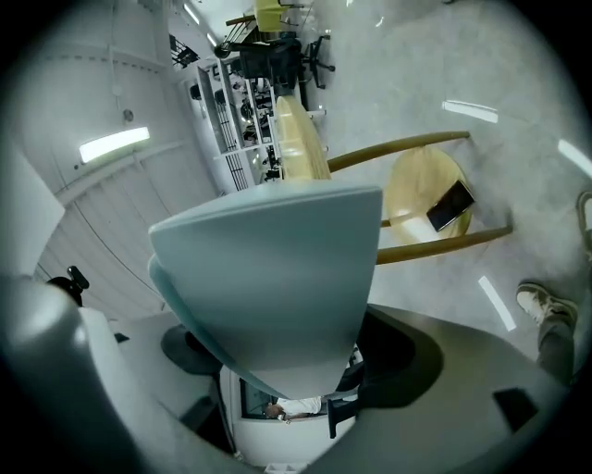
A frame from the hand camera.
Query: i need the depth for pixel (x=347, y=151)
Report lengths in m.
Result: 1.31 m
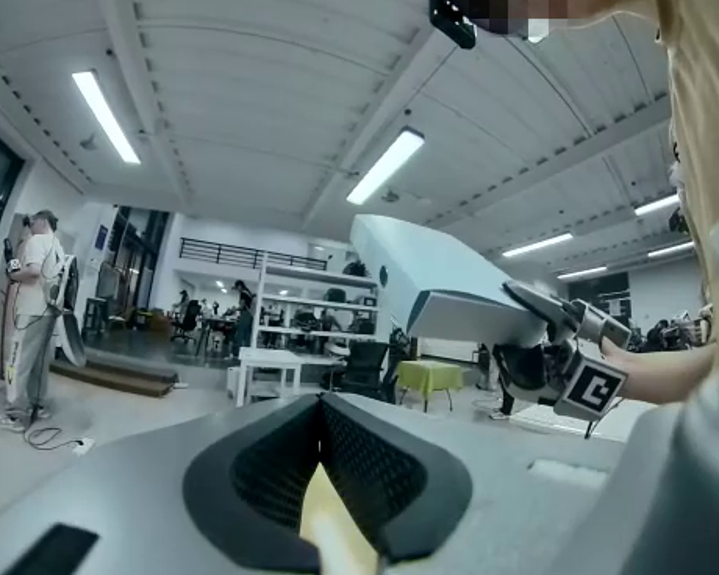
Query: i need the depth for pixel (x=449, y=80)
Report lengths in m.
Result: 1.48 m
